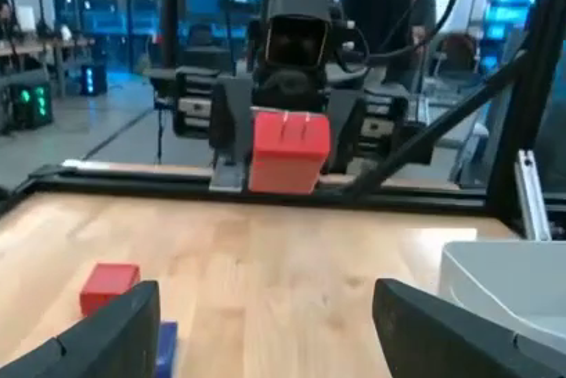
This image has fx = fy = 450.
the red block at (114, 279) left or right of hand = left
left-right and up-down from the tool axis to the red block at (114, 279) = left: 117 millimetres, down: 148 millimetres
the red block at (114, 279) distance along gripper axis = 289 millimetres
